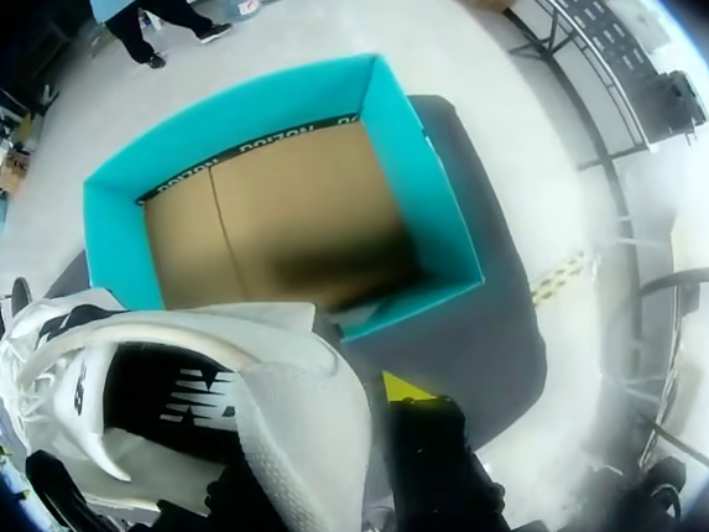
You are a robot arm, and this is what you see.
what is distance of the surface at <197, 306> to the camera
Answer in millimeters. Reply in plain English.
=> The surface at <197, 306> lies at roughly 338 mm from the camera.
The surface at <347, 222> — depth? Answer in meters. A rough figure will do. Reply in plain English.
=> From where the picture was taken, the surface at <347, 222> is about 0.37 m away.
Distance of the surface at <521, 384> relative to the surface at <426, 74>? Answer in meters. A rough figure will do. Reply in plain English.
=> Taking depth into account, the surface at <426, 74> and the surface at <521, 384> are 1.63 m apart.
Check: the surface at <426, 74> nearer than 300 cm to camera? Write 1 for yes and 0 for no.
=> 1
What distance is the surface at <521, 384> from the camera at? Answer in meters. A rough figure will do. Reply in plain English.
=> The surface at <521, 384> appears at a camera distance of 0.41 m.
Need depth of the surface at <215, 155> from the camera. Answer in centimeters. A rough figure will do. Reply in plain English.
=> The distance between the lens and the surface at <215, 155> is 32 cm.
